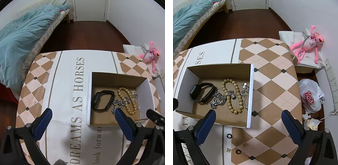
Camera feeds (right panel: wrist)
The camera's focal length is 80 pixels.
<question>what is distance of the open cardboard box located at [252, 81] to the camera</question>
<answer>It's 0.145 m away.</answer>
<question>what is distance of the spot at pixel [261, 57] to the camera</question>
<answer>It's 0.257 m away.</answer>
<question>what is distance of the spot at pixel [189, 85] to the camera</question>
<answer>It's 0.174 m away.</answer>
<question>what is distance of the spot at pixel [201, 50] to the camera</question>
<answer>It's 0.280 m away.</answer>
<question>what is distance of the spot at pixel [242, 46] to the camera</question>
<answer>It's 0.277 m away.</answer>
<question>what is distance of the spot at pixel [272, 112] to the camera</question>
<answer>It's 0.191 m away.</answer>
